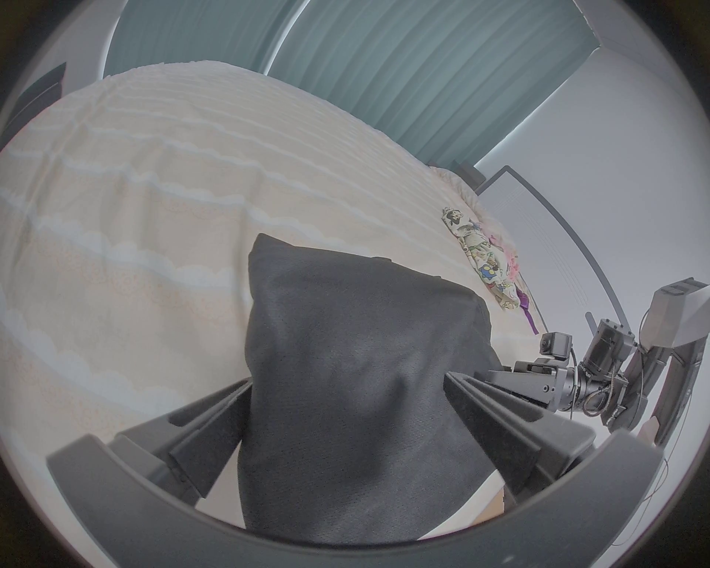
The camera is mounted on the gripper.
Would the surface at [485, 150] be farther from the viewpoint than the surface at [368, 210]?
Yes

Give the depth of the surface at [221, 193] relative to the camera.
About 14.0 cm

Would the surface at [345, 139] be farther from the viewpoint than the surface at [415, 224]?
Yes

Estimate depth: the surface at [387, 200].
About 33.1 cm

